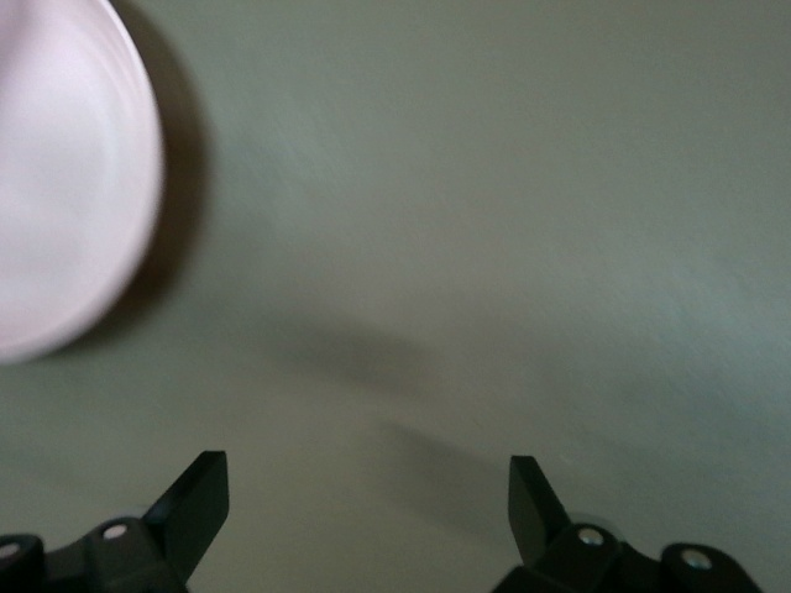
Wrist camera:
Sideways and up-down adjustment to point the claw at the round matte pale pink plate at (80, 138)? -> 146mm to the left and 135mm up should do it.
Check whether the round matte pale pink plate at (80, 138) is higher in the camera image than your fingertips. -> Yes.
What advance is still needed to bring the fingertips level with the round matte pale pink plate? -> Approx. 80mm.
